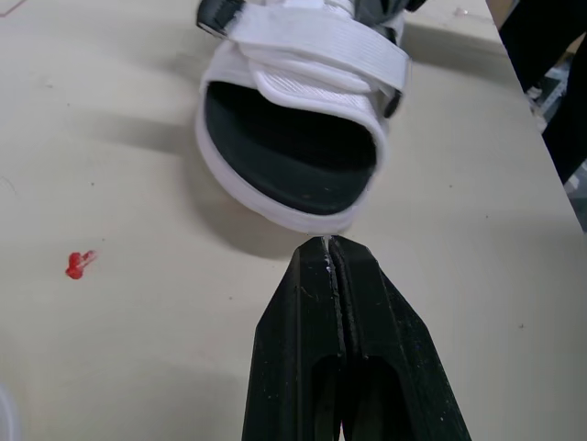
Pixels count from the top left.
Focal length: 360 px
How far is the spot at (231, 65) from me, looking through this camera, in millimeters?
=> Depth: 173 mm.
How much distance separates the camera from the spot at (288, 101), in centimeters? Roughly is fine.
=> Around 16 cm.
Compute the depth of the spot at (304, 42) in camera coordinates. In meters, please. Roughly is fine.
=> Maybe 0.16 m.
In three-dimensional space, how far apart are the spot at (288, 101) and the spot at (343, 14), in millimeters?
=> Just about 65 mm.
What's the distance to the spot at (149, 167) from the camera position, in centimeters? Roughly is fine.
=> That's 19 cm.
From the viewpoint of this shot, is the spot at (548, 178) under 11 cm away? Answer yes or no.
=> No
